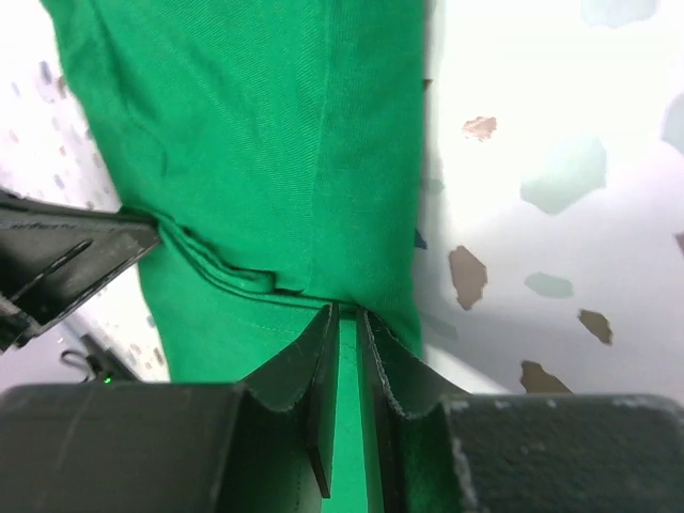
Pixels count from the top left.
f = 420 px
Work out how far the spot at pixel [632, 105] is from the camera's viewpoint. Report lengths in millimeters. 82 millimeters.
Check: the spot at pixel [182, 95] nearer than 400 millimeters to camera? Yes.
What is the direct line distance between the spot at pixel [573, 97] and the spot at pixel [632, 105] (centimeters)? 1.1 centimeters.
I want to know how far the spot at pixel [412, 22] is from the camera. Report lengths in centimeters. 10.1 centimeters.
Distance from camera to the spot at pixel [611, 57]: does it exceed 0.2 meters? No.
